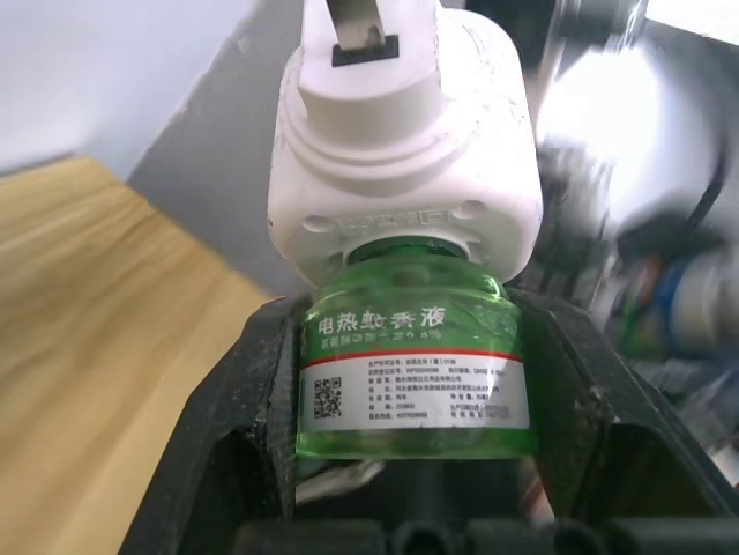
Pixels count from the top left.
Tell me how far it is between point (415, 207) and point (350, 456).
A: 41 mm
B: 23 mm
A
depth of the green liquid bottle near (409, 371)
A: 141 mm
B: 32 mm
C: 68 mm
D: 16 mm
C
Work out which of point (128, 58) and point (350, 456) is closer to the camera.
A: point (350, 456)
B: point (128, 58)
A
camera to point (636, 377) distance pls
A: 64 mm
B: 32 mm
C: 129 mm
A
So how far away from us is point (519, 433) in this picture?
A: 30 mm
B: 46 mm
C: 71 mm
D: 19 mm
C
